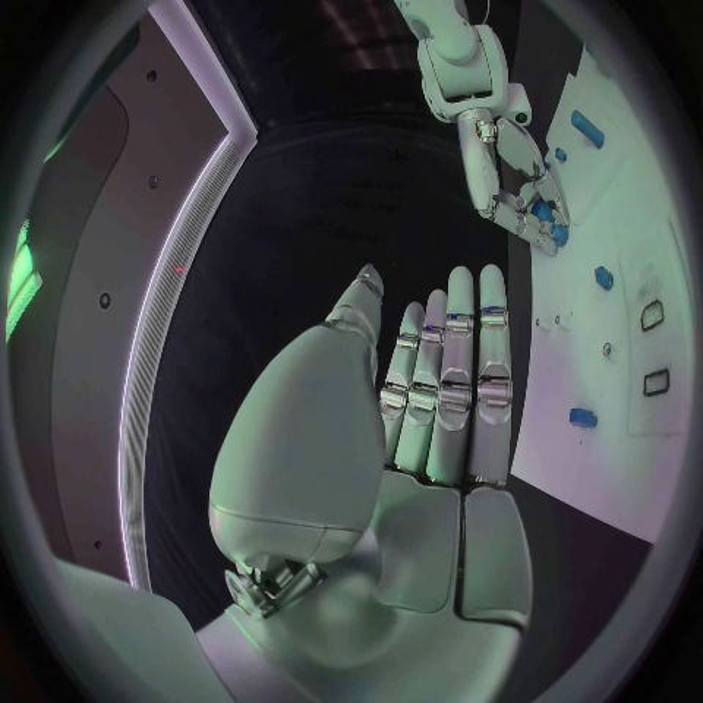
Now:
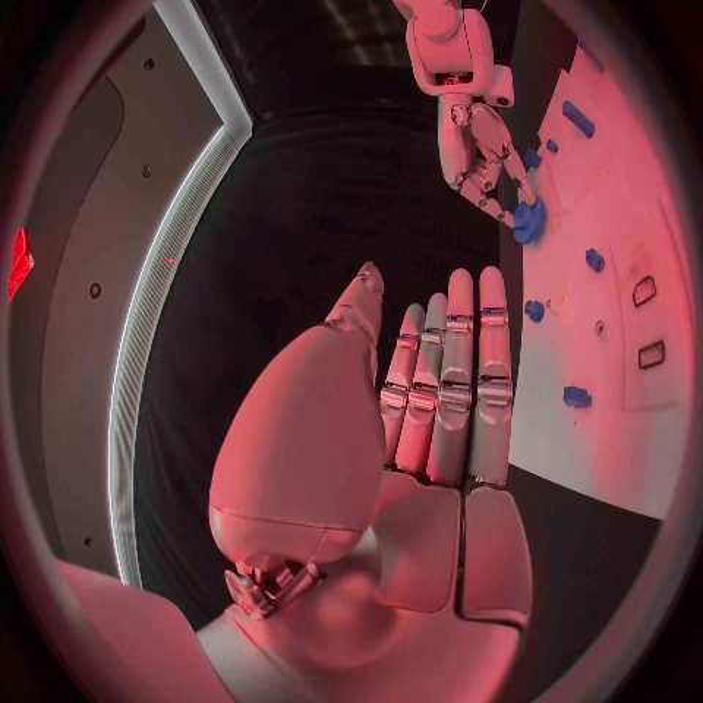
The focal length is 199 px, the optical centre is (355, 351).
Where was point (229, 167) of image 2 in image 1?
[235, 174]
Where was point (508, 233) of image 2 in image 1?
[517, 241]
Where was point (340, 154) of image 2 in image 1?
[345, 159]
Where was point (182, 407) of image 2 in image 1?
[192, 413]
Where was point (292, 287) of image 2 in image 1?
[299, 295]
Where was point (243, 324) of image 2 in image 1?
[252, 332]
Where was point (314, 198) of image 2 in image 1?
[320, 204]
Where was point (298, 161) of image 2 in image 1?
[303, 167]
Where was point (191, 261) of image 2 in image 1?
[199, 268]
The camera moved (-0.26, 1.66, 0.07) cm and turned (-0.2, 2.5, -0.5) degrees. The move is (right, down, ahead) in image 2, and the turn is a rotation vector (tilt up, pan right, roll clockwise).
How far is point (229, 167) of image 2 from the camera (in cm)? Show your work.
Match in image 1: (235, 174)
Lens distortion: too large to triangulate
Depth by eye ≈ 108.4 cm
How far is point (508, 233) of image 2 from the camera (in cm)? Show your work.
Match in image 1: (517, 241)
Lens distortion: too large to triangulate
Depth by eye ≈ 27.4 cm
